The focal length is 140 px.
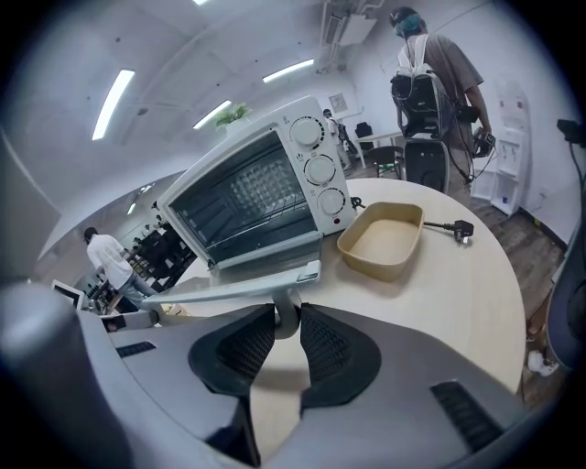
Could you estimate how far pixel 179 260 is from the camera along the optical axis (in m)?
2.082

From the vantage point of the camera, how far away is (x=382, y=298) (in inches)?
6.31

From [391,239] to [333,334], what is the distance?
0.756 feet

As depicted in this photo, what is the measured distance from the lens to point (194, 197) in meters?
0.358

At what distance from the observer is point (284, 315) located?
0.102 metres

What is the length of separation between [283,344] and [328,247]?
0.199 m

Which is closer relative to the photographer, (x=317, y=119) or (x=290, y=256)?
(x=317, y=119)

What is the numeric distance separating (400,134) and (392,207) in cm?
298.0

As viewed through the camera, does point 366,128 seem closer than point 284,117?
No

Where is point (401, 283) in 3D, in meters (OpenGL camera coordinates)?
(0.158, -0.068, -0.161)

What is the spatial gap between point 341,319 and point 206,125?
218.86 inches

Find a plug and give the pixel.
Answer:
(461, 229)

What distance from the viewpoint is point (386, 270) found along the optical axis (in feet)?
0.510

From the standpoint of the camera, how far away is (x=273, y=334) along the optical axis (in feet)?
0.327

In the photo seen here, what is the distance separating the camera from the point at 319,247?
299 millimetres

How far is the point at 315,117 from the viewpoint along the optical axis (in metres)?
0.172

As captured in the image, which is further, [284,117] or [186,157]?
[186,157]

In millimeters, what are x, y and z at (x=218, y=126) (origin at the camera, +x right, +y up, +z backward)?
(-160, 243, -241)
